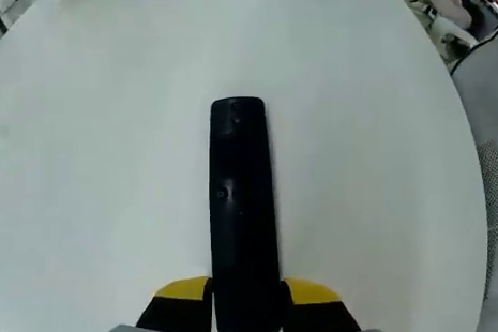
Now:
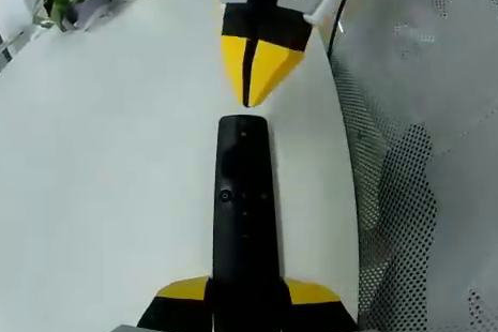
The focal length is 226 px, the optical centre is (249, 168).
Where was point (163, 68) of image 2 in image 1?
[334, 53]
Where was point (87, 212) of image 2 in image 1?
[327, 254]
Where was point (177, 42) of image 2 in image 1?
[323, 19]
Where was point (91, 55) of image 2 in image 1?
[180, 6]
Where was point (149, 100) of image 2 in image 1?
[347, 98]
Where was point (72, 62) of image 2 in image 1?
[144, 13]
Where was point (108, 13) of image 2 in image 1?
out of view
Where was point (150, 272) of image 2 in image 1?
[405, 291]
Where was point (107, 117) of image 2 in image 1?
[296, 112]
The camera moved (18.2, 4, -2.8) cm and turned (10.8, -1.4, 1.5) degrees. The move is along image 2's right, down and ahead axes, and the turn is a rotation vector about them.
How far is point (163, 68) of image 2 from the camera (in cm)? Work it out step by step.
In image 1: (334, 53)
Lens distortion: too large to triangulate
Estimated depth: about 22.8 cm
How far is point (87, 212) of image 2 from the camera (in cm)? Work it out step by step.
In image 1: (327, 254)
Lens distortion: too large to triangulate
Estimated depth: about 14.3 cm
